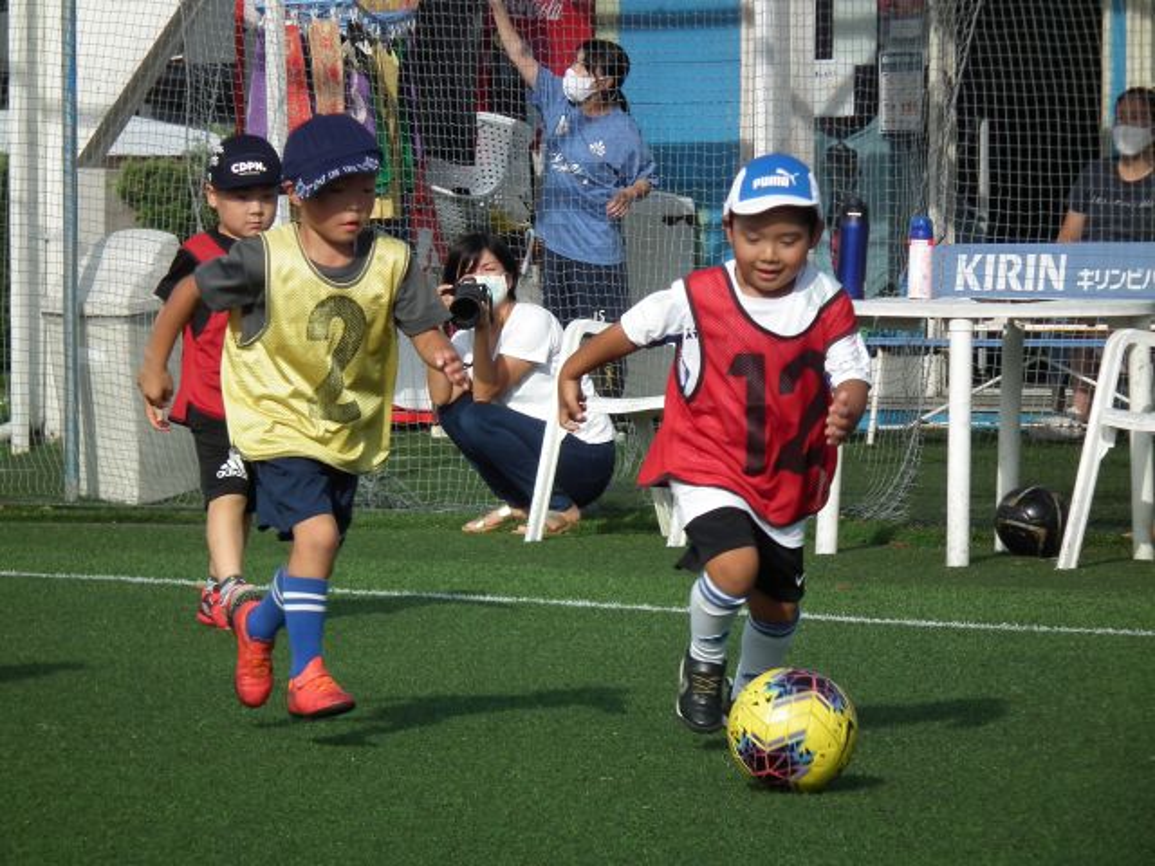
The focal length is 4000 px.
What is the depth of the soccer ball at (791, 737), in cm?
931.2
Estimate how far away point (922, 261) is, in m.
16.91
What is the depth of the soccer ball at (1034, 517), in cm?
1689.3
